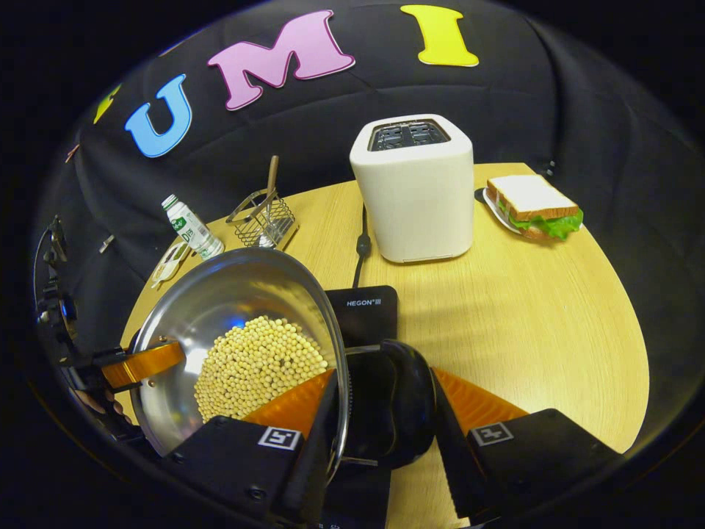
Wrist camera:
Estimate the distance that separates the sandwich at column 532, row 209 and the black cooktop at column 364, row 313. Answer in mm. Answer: ~248 millimetres
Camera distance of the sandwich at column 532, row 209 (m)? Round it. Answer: ~0.22 metres
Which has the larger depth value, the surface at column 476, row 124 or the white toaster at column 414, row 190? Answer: The surface at column 476, row 124
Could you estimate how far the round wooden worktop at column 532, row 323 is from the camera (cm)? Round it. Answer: ~18 centimetres
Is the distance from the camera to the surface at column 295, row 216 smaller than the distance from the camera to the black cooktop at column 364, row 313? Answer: No
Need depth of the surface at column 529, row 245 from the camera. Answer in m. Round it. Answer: ~0.25 metres
